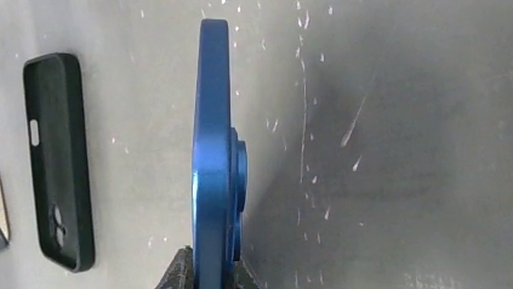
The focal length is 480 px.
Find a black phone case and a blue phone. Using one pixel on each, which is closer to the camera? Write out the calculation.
Black phone case: pixel (51, 77), depth ≈ 34.2 cm
Blue phone: pixel (218, 176), depth ≈ 9.6 cm
Comparison: 9.6 < 34.2
Closer to the camera: blue phone
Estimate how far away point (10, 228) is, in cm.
47.3
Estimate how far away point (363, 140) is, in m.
0.161
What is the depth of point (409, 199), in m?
0.151
